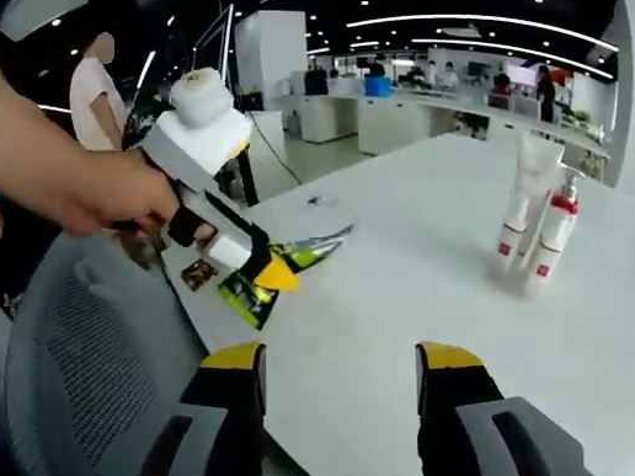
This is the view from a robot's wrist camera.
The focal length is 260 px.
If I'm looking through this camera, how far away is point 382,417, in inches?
About 7.0 inches.
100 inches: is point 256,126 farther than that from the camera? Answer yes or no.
No.
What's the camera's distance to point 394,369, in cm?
About 21.4 centimeters.
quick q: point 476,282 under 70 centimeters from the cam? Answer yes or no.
Yes.
